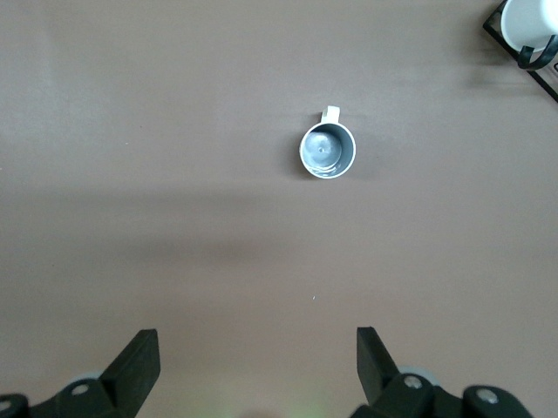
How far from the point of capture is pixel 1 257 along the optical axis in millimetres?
632

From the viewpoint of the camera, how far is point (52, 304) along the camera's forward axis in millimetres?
649

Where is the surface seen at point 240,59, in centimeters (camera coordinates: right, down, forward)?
(-6.9, -25.3, 56.3)

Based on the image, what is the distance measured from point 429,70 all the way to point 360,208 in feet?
0.85

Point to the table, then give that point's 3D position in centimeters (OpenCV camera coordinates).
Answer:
[258,360], at (-4.5, 29.8, 66.5)

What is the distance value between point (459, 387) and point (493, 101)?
21.69 inches

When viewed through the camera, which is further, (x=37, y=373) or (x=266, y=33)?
(x=37, y=373)

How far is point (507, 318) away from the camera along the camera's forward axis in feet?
2.10

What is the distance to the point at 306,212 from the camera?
23.98 inches

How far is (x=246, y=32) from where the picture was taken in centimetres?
55.5

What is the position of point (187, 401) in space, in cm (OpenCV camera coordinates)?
(-19.1, 39.3, 68.5)

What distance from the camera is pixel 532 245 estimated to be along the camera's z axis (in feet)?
2.01

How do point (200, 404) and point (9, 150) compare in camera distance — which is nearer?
point (9, 150)

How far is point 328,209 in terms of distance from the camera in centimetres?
60.8

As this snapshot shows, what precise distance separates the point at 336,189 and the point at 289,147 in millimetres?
111

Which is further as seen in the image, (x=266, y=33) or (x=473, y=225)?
(x=473, y=225)

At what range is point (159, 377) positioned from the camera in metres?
0.68

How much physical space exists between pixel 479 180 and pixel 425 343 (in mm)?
325
